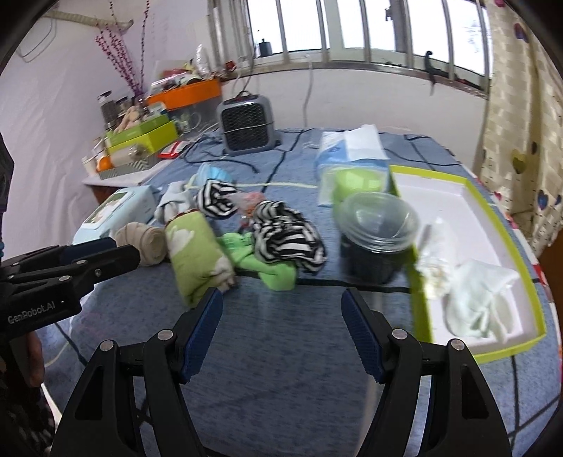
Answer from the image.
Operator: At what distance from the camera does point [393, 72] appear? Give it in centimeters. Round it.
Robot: 45 cm
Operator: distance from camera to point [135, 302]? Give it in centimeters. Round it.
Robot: 19 cm
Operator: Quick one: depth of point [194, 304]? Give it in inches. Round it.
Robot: 7 in
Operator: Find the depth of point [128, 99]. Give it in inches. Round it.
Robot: 31 in
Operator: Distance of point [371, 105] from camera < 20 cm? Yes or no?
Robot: No
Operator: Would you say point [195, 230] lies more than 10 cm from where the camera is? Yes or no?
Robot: Yes
